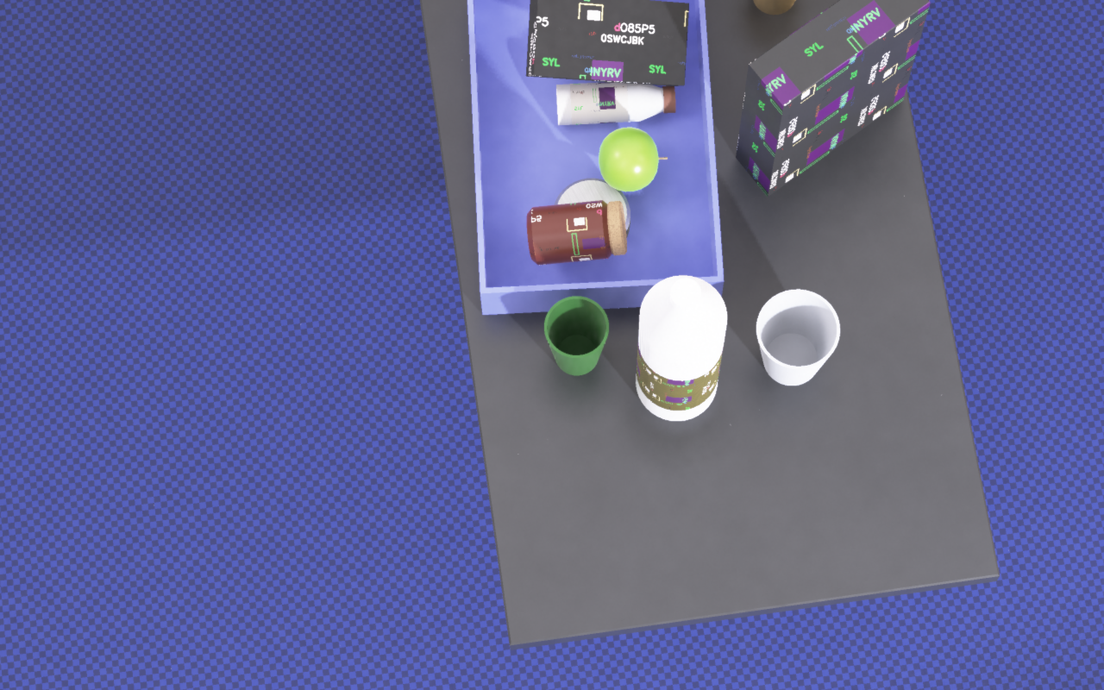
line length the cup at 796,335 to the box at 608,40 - 0.38 m
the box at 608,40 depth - 3.16 m
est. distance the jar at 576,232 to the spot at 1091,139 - 1.05 m
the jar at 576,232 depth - 3.10 m
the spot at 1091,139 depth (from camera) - 3.87 m
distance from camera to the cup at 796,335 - 3.16 m
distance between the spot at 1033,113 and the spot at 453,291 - 0.81 m
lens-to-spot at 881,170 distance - 3.22 m
